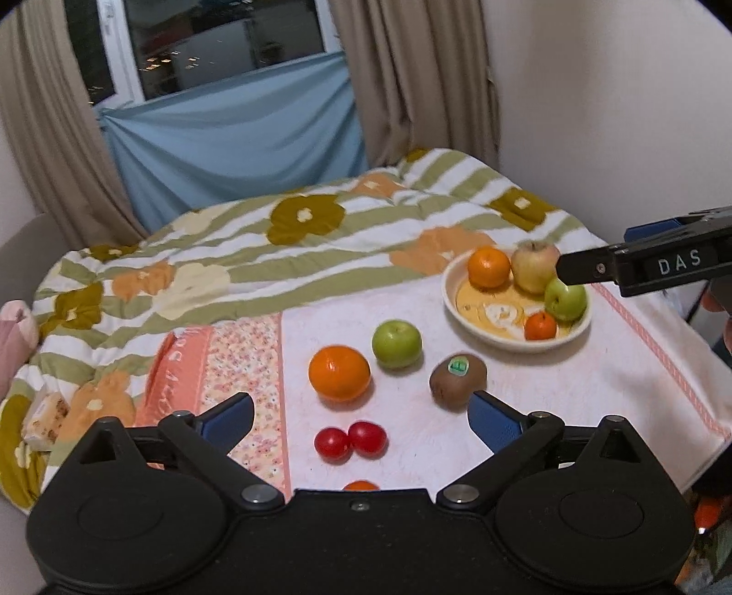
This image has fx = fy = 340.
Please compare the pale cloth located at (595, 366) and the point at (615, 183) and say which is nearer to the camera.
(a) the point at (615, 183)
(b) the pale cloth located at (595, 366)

(b)

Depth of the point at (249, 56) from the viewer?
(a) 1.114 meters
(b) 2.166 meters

(a)

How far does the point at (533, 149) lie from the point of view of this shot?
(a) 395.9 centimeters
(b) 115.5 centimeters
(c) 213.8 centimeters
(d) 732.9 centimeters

(b)

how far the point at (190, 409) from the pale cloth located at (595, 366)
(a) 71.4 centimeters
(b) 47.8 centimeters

(b)

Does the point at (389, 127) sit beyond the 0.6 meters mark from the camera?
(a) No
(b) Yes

(b)

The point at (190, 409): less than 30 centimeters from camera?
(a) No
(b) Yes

(a)

